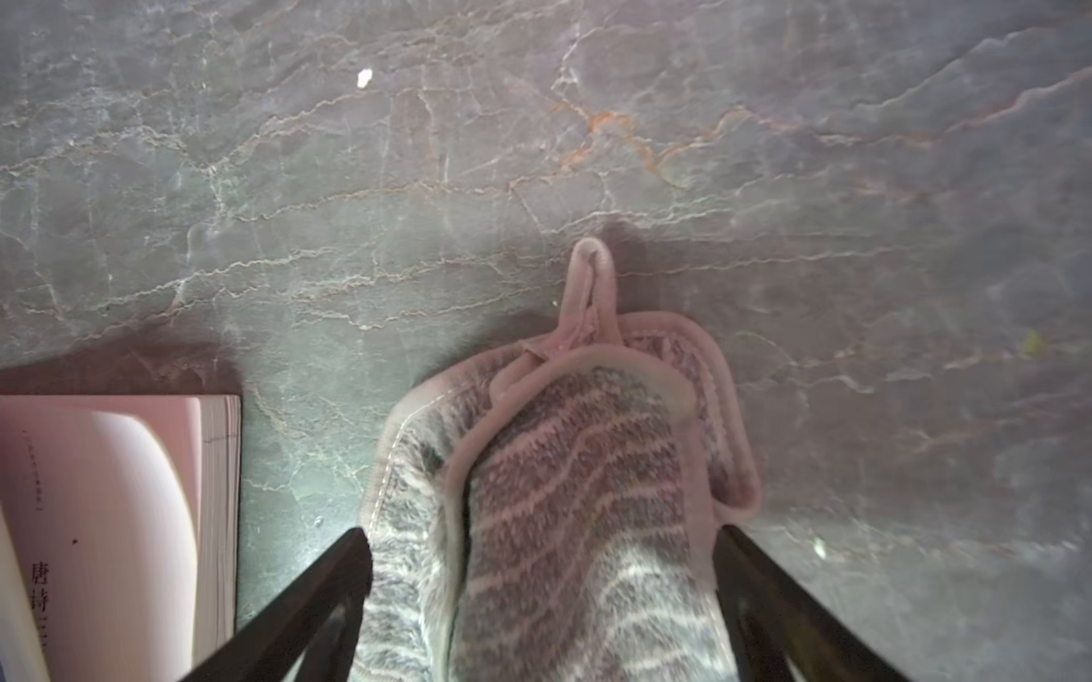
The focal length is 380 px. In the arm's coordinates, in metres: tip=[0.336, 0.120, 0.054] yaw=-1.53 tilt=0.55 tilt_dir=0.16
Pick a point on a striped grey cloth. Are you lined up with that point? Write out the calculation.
Striped grey cloth: at (562, 472)
Spot straight below the gripper: (544, 535)
Gap right in the image ~ 0.005 m
Gap up in the image ~ 0.015 m
Image right, in the arm's axes = (cos(yaw), sin(yaw)) = (cos(-1.53), sin(-1.53)) = (0.041, -0.999)
Image up, in the arm's axes = (-sin(yaw), cos(yaw)) = (0.999, 0.041)
Move = gap right * image right + gap up * image up = 0.005 * (0.041, -0.999) + 0.015 * (0.999, 0.041) = (0.015, -0.004) m
New position = tip + move = (0.336, 0.120) + (0.015, -0.004) = (0.351, 0.116) m
Length of the move = sqrt(0.015**2 + (-0.004)**2) = 0.016 m
Lined up (within 0.02 m)? 0.016 < 0.02, so yes
